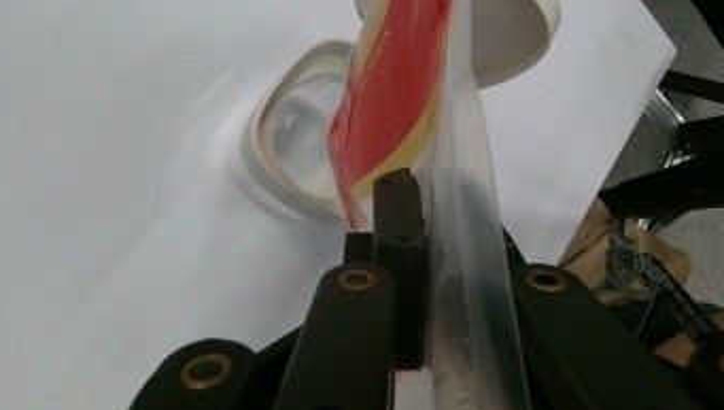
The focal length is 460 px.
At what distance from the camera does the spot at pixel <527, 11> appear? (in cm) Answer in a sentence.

The camera is separated from the spot at pixel <527, 11> by 15.7 cm.

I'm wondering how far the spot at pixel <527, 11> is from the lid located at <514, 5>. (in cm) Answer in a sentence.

The lid located at <514, 5> and the spot at pixel <527, 11> sit about 0.5 cm from each other.

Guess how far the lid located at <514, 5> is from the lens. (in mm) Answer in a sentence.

The camera sees the lid located at <514, 5> at a depth of 158 mm.

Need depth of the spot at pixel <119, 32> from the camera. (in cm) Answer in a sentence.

The range from the camera to the spot at pixel <119, 32> is 26.8 cm.

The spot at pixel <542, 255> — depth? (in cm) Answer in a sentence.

The depth of the spot at pixel <542, 255> is 37.6 cm.

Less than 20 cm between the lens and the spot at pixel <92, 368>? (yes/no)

no

